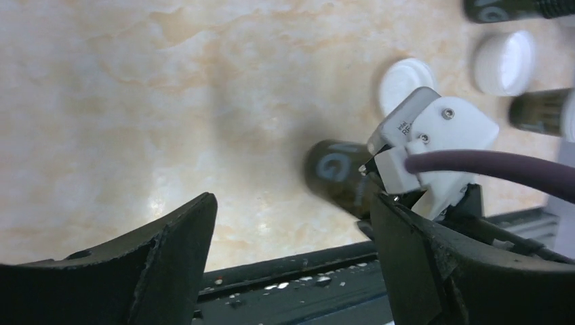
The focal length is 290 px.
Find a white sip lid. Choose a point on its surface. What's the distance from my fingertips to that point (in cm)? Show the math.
Where the fingertips would meet: at (292, 200), depth ≈ 14.9 cm
White sip lid: at (504, 67), depth ≈ 41.3 cm
Forward = object depth - fingertip depth = 41.3 - 14.9 = 26.4 cm
Right of the fingertips ≈ 30.2 cm
Down from the fingertips ≈ -15.5 cm
Distance = sqrt(forward^2 + right^2 + down^2) = sqrt(26.4^2 + 30.2^2 + (-15.5)^2) = 43.0 cm
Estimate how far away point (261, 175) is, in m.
0.319
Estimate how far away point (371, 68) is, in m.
0.359
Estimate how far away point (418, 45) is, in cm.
38.7
